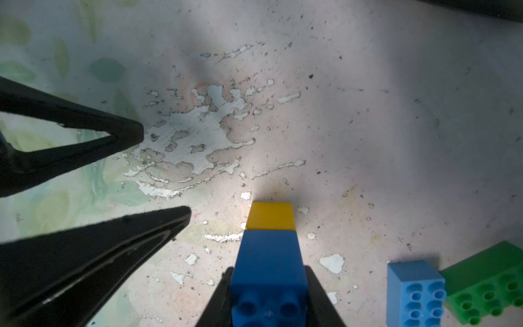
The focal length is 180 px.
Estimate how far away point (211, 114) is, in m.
0.137
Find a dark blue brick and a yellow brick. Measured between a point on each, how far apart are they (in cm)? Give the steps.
Dark blue brick: pixel (268, 260), depth ≈ 8.6 cm
Yellow brick: pixel (271, 215), depth ≈ 12.8 cm
Gap across the image ≈ 1.0 cm
Depth gap = 12.8 - 8.6 = 4.2 cm
Total distance = √(gap across the image² + depth gap²) = √(1.0² + 4.2²) = 4.3 cm
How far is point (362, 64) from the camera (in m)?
0.126
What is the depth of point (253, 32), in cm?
12.4
